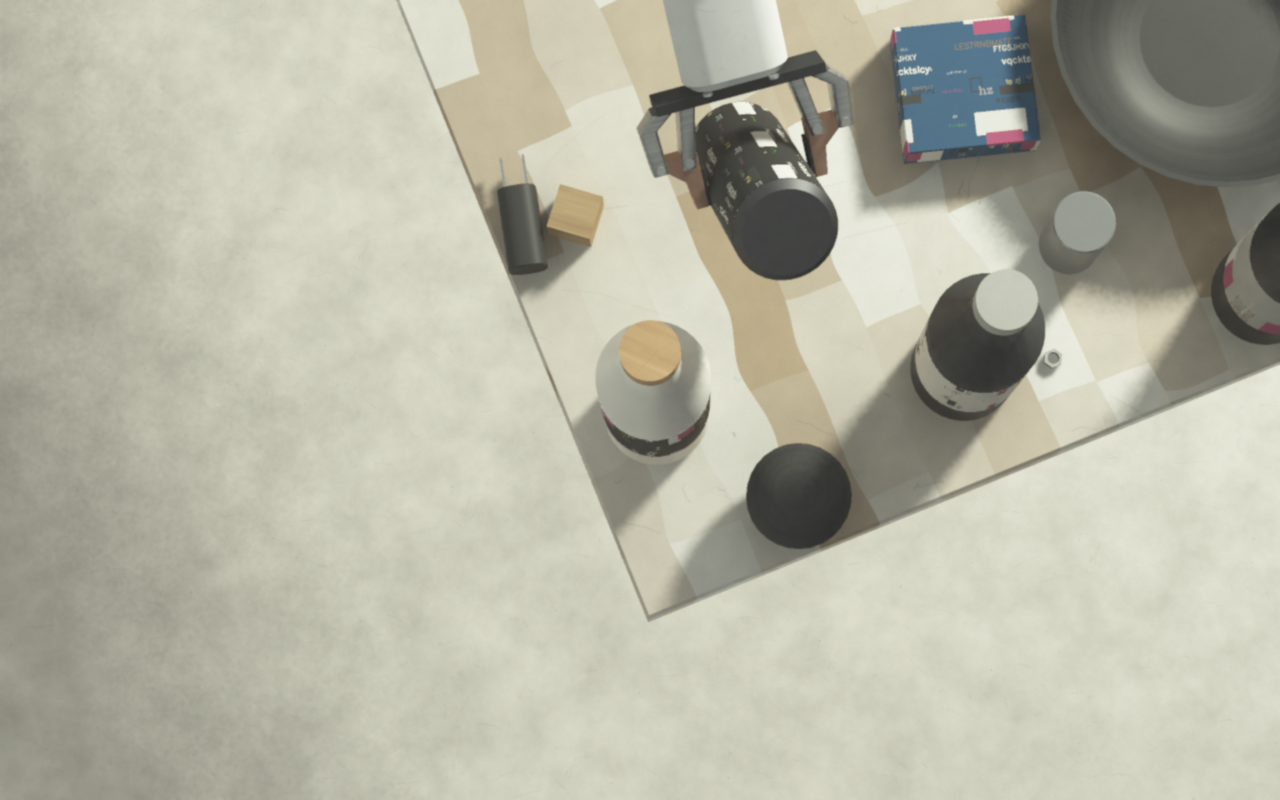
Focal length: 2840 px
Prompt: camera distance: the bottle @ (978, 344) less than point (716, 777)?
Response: Yes

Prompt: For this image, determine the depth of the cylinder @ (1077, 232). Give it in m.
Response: 1.55

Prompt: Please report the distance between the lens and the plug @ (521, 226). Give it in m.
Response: 1.60

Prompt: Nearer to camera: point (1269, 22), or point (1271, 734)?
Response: point (1269, 22)

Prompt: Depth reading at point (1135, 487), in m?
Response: 2.45

